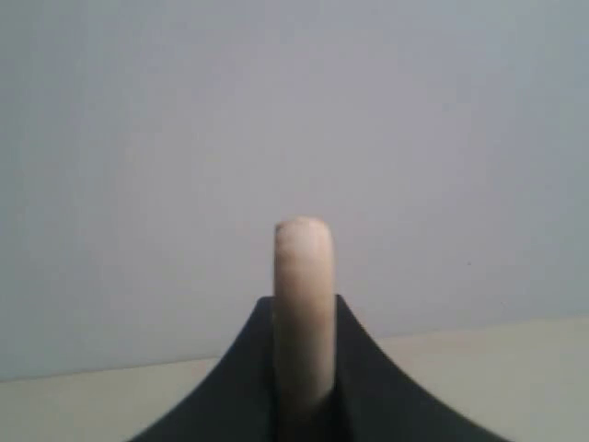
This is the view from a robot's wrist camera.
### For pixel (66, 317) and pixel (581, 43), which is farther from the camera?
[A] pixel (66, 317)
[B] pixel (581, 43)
A

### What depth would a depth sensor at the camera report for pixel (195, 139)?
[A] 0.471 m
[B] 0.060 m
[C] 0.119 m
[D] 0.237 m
A

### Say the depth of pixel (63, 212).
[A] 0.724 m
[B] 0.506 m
B

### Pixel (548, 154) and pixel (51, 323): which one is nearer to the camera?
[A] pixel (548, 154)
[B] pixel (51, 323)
A

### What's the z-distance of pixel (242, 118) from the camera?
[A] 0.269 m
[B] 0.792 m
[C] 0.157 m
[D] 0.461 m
D

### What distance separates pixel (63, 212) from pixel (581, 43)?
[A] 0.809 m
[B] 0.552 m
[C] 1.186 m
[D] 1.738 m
B

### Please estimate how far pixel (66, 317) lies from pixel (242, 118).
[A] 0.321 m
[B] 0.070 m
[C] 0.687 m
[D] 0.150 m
A

